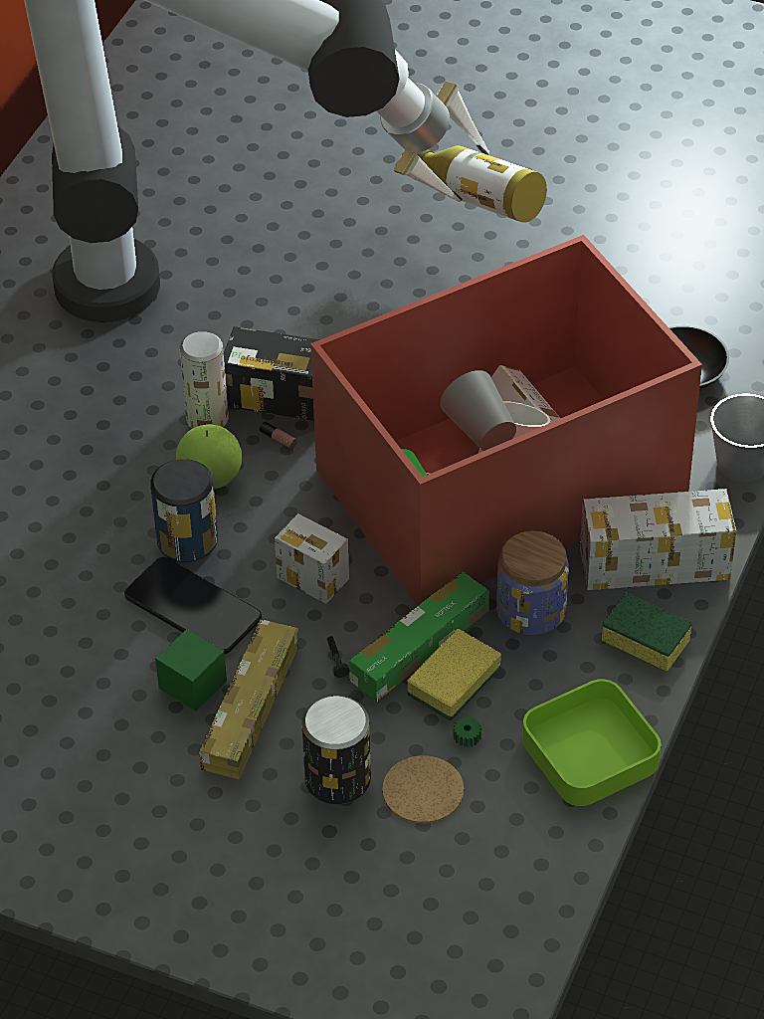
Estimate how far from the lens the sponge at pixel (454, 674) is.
Approximately 312 cm.
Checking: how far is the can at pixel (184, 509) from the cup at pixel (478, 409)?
Approximately 37 cm.
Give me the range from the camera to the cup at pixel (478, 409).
Approximately 317 cm.
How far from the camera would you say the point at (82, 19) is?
Approximately 324 cm.
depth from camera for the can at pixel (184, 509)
Approximately 321 cm.
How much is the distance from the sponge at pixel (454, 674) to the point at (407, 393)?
Approximately 41 cm.
